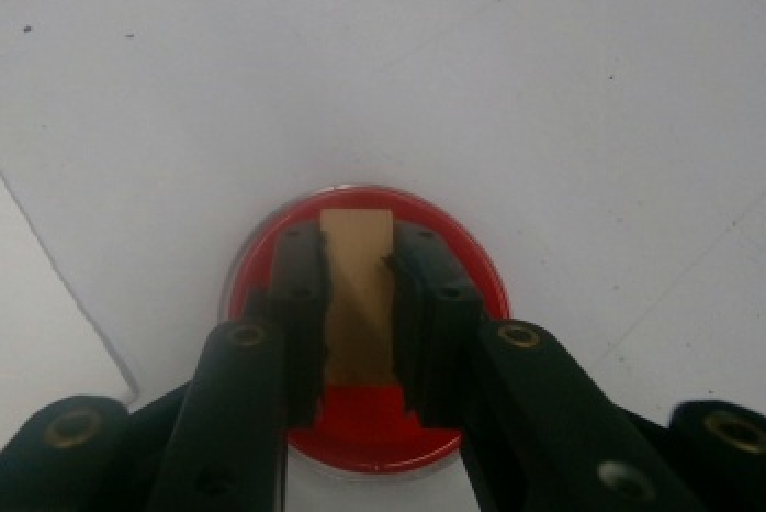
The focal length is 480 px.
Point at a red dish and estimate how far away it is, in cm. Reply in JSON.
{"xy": [367, 423], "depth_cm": 11.8}
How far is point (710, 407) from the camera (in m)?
0.061
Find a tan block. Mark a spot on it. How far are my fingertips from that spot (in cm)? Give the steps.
Where the fingertips would meet: pixel (352, 275), depth ≈ 11.2 cm
Tan block: pixel (356, 304), depth ≈ 9.7 cm
Ahead = object depth - fingertip depth = 9.7 - 11.2 = -1.5 cm
Right of the fingertips ≈ 0.0 cm
Down from the fingertips ≈ 0.5 cm
Distance = sqrt(ahead^2 + right^2 + down^2) = sqrt((-1.5)^2 + 0.0^2 + 0.5^2) = 1.6 cm
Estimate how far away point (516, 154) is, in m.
0.167
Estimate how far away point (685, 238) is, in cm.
16.4
